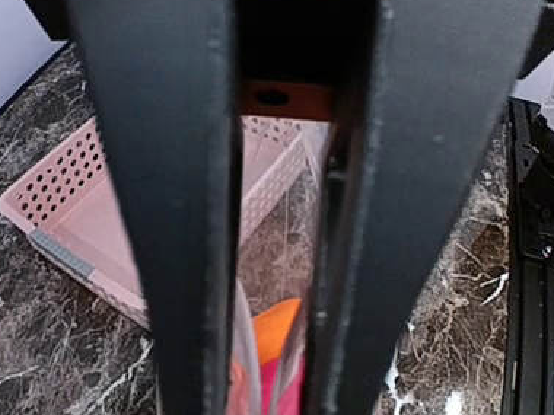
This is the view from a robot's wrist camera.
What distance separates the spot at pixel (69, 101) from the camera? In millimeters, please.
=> 667 millimeters
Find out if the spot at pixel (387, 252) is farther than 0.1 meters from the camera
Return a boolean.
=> false
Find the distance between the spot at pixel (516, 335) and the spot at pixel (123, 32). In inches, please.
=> 20.1 inches
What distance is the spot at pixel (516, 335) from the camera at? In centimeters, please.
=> 46.2 centimeters
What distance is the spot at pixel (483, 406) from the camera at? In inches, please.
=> 16.1 inches
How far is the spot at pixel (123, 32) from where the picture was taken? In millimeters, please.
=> 50 millimeters
